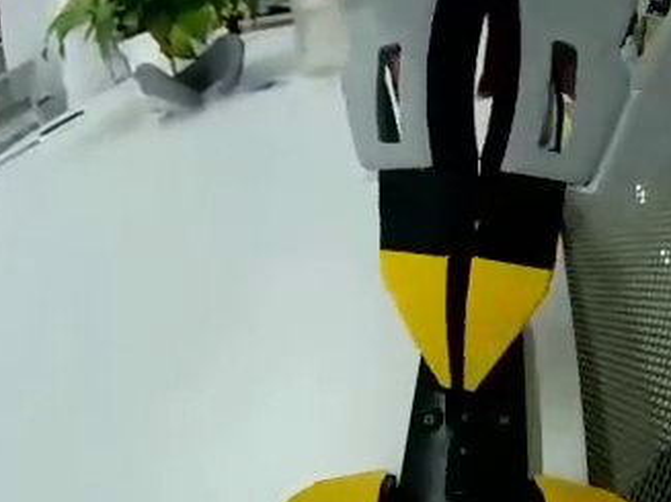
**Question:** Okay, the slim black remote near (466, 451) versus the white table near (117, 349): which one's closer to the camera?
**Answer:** slim black remote

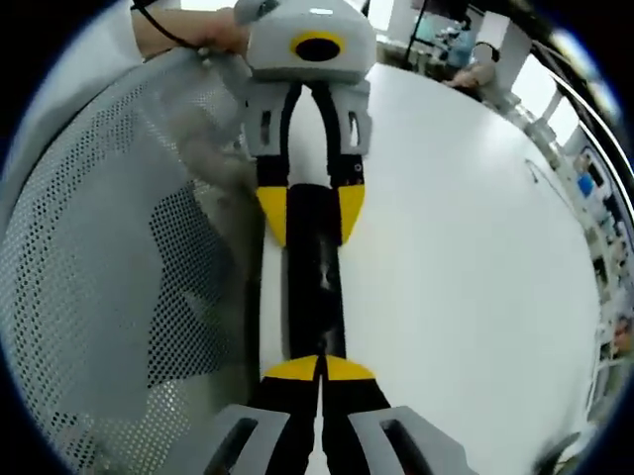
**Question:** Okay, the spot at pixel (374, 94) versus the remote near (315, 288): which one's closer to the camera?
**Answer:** remote near (315, 288)

